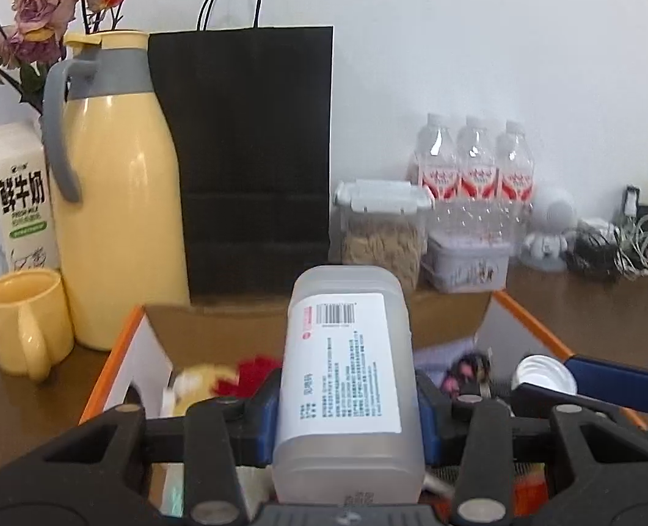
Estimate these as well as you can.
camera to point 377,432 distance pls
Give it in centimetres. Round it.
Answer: About 10 cm
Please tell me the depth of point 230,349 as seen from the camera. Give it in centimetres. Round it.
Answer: About 40 cm
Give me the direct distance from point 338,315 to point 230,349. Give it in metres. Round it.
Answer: About 0.28 m
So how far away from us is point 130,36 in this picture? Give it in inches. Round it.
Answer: About 15 in
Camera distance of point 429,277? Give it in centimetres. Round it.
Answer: About 62 cm
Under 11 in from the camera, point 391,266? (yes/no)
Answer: No
